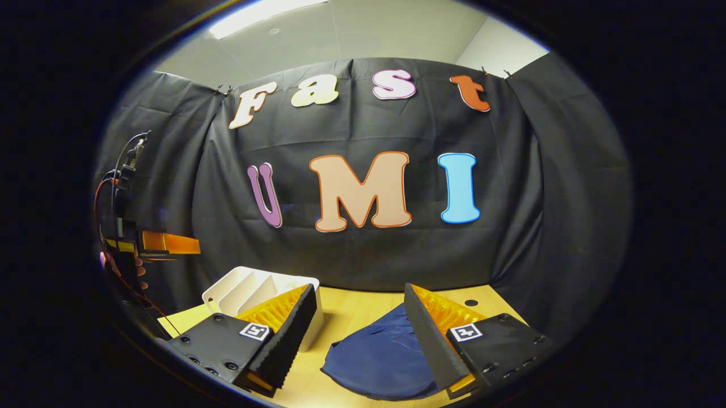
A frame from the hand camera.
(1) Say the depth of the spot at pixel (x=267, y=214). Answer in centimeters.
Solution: Estimated at 69.6 cm.
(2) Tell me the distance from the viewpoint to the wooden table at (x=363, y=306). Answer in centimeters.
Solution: Estimated at 60.2 cm.
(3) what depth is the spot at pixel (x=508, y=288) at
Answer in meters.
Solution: It's 0.617 m away.
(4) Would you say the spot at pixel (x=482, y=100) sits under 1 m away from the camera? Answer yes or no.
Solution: yes
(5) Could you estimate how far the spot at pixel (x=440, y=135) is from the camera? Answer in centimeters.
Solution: Estimated at 61.1 cm.
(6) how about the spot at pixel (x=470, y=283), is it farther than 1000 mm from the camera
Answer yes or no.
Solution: no
